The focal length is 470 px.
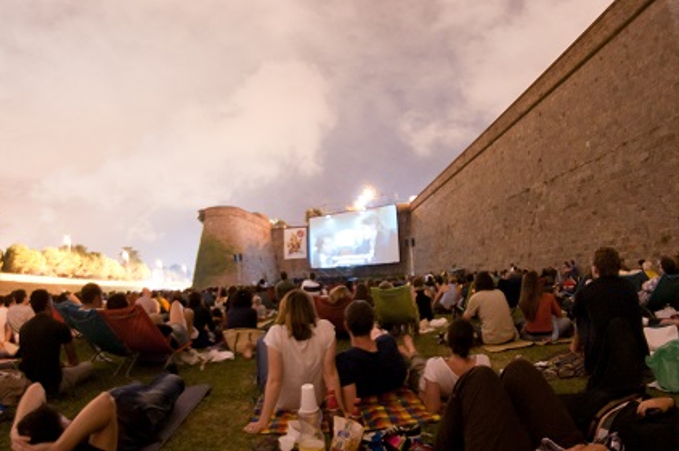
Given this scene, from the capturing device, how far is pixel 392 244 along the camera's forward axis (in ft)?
107

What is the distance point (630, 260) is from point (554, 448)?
11.2 metres

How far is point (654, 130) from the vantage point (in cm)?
1083

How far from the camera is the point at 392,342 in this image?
176 inches

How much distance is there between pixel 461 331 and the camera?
3.42m

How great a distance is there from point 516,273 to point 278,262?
34.2 m

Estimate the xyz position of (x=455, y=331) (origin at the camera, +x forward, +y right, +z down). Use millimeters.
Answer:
(3424, 840, 783)

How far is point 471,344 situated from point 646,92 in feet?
34.1

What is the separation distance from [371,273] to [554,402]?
34.5 meters

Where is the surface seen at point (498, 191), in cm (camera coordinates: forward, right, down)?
(1934, 637, -130)

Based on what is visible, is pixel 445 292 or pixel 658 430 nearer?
pixel 658 430

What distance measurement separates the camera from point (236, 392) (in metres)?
4.97

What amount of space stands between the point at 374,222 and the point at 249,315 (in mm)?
26142

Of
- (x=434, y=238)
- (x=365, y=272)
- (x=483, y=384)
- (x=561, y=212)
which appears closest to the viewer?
(x=483, y=384)

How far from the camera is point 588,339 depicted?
13.5ft

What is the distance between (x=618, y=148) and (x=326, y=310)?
8.99 metres

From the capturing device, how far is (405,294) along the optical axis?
784 cm

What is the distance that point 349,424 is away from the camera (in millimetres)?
3015

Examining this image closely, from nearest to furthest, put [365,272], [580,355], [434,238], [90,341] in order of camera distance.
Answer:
[580,355]
[90,341]
[434,238]
[365,272]

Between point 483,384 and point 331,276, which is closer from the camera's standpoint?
point 483,384

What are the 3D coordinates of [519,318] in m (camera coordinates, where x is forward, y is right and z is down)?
(9.76, 3.71, 1.95)

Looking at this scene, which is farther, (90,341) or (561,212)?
(561,212)

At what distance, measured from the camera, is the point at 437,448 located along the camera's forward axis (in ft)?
8.53
